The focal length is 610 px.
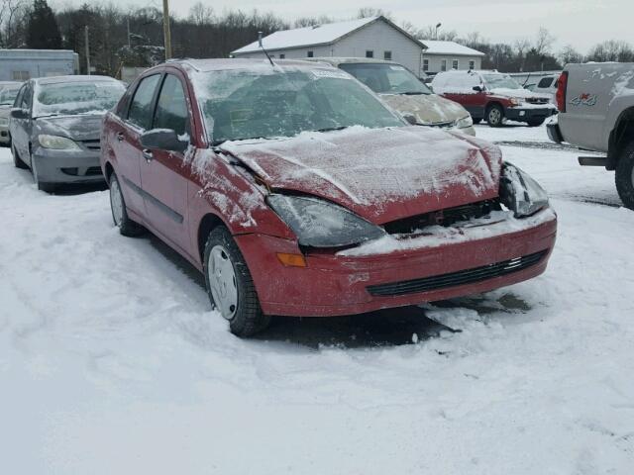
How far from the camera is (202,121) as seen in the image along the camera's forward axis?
4.04m

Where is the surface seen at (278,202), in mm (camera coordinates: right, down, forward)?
(-199, -184, 3209)

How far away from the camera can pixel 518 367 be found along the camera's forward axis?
3004 mm

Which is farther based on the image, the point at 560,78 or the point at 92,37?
the point at 92,37

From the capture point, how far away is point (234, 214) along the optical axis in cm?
334

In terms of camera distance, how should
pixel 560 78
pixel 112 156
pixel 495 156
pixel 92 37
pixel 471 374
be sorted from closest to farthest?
1. pixel 471 374
2. pixel 495 156
3. pixel 112 156
4. pixel 560 78
5. pixel 92 37

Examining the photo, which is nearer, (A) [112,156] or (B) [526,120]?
(A) [112,156]

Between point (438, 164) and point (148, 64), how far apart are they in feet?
186

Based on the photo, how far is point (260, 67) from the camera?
15.2 ft

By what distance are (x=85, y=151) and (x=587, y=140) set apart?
20.3ft

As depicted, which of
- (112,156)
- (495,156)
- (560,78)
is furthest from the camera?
(560,78)

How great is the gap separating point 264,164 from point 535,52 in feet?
257

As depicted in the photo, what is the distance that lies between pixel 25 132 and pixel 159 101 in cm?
538

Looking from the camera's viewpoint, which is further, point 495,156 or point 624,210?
point 624,210

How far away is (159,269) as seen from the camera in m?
4.87

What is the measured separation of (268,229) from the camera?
316 cm

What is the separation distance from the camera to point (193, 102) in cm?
416

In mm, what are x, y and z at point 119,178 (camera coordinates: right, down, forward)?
(-1822, -543, 5664)

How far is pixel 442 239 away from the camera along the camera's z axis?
10.5 feet

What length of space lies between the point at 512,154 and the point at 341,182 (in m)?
7.92

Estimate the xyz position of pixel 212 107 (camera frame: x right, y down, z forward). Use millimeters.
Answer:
(-706, -880, 4152)

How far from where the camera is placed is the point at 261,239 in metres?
3.19

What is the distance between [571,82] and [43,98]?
24.2 ft
